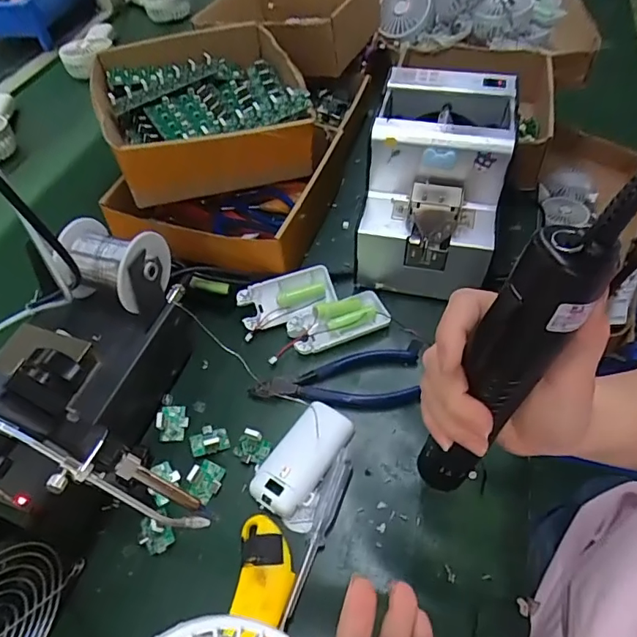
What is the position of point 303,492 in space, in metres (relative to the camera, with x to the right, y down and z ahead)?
(-0.012, 0.133, 0.381)

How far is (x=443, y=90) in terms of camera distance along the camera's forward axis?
1.560ft

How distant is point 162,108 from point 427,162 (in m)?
0.301

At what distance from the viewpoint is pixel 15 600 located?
301 millimetres

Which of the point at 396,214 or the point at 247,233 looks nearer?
the point at 396,214

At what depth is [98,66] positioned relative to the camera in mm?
551

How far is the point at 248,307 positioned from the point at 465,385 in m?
0.269

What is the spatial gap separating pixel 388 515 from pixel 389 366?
13.5 centimetres

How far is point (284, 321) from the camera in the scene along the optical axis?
0.483 m

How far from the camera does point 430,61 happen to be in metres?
0.727

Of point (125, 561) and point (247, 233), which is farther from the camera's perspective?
point (247, 233)

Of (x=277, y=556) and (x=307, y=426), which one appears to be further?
(x=307, y=426)

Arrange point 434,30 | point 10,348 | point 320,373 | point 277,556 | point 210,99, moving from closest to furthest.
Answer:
1. point 277,556
2. point 10,348
3. point 320,373
4. point 210,99
5. point 434,30

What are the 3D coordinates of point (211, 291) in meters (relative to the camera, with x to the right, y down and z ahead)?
(-0.109, -0.028, 0.507)

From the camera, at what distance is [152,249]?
15.27 inches

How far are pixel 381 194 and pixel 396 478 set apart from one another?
258mm

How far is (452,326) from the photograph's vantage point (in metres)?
0.265

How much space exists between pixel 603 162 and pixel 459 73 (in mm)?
772

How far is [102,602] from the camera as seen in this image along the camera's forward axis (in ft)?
1.148

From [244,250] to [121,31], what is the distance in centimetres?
91.5

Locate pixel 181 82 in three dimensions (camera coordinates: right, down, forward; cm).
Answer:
(-15.5, -26.6, 55.9)

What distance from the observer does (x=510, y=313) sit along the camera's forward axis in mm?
230

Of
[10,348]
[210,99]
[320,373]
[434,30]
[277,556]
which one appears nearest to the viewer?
[277,556]
